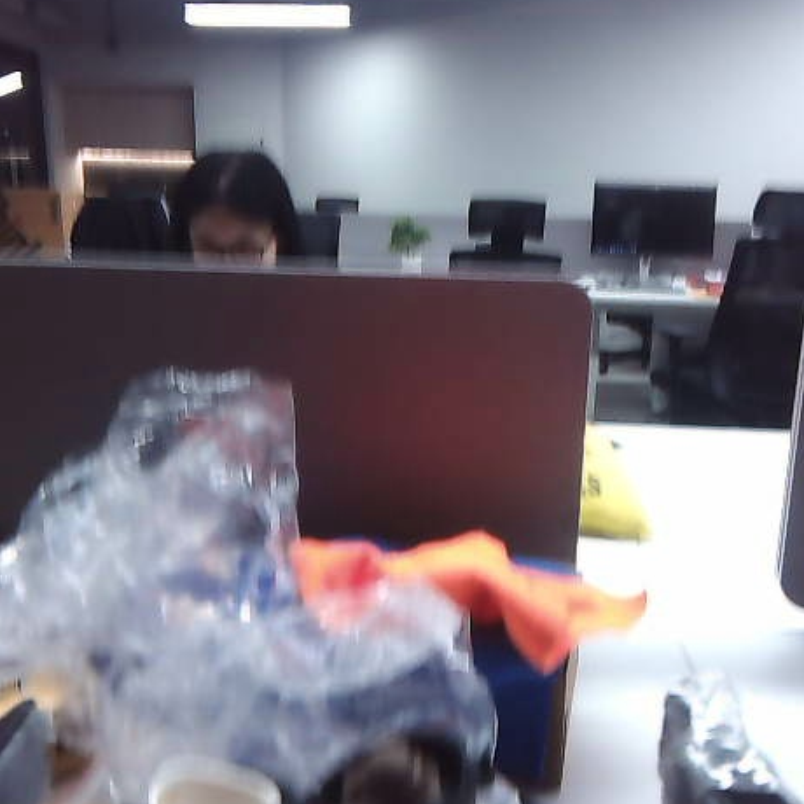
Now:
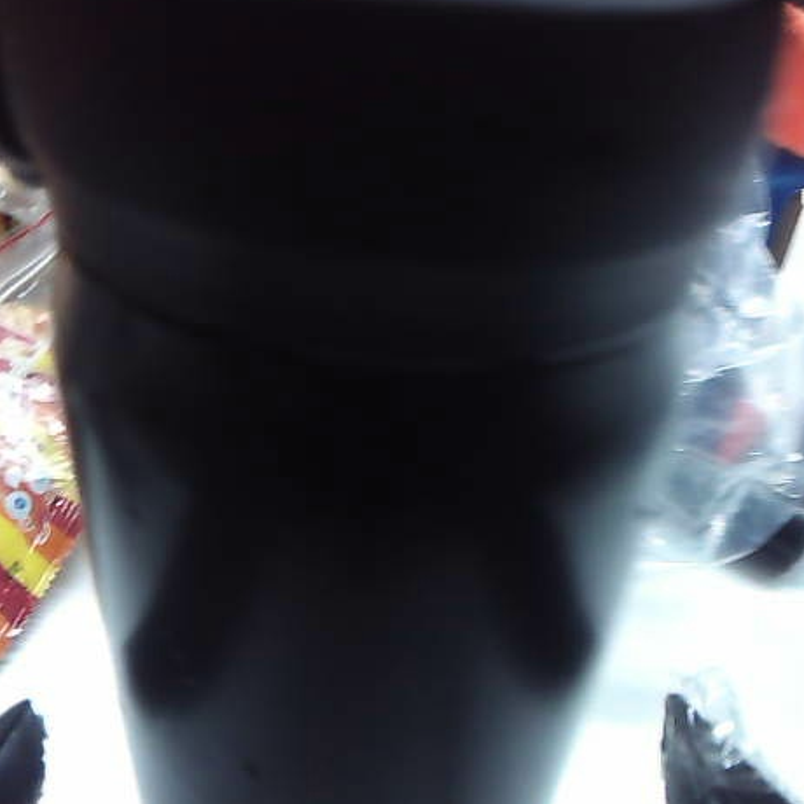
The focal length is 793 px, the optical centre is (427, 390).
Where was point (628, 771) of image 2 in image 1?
out of view
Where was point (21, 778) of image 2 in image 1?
on the gripper
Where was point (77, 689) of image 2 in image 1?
out of view
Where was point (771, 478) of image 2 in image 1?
out of view
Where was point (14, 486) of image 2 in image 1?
out of view
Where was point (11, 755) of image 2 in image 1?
on the gripper
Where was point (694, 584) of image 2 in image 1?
out of view
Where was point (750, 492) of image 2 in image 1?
out of view
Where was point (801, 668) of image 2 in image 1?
out of view
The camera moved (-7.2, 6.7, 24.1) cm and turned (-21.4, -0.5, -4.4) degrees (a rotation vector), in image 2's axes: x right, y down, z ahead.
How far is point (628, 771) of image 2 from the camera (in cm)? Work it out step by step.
In image 1: out of view, so can't triangulate
Estimated depth ≈ 21.8 cm
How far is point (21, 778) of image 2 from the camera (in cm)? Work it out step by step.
In image 1: it moves with the camera, so can't triangulate
Estimated depth ≈ 9.5 cm
